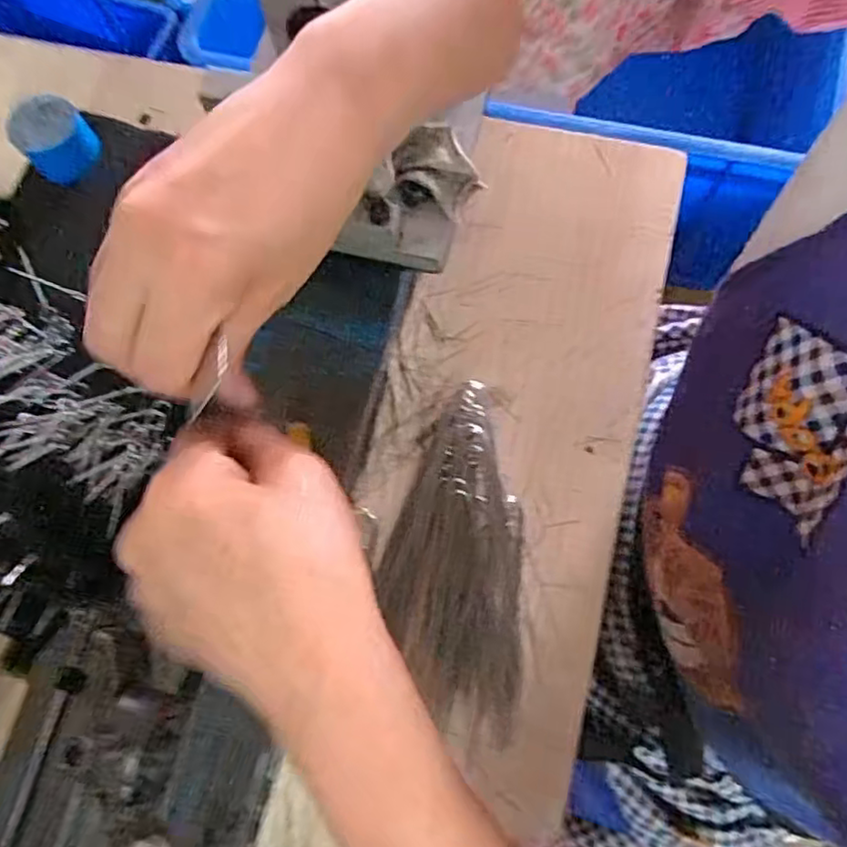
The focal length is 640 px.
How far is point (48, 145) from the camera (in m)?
0.45
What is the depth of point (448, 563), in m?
0.38
